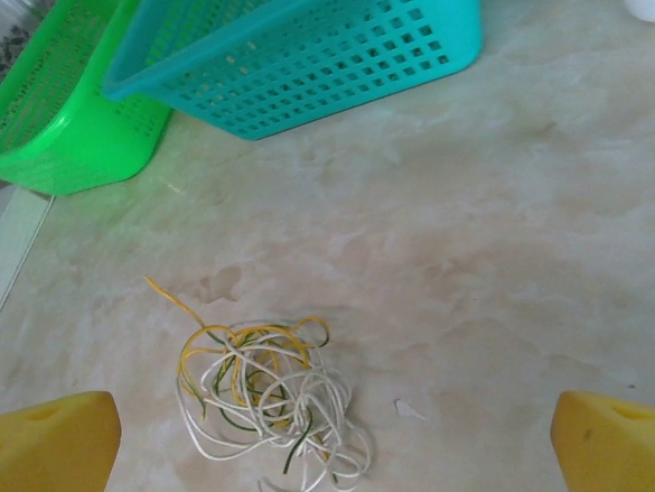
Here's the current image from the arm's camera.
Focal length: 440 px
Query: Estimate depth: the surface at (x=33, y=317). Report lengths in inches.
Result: That's 17 inches.
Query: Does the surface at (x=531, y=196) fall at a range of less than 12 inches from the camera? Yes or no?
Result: yes
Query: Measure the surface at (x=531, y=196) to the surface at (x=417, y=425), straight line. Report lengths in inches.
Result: Roughly 5 inches.
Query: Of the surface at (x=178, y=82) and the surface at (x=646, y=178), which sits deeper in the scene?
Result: The surface at (x=178, y=82) is farther.
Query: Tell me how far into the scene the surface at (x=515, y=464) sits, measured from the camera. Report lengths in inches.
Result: I'd estimate 6 inches.
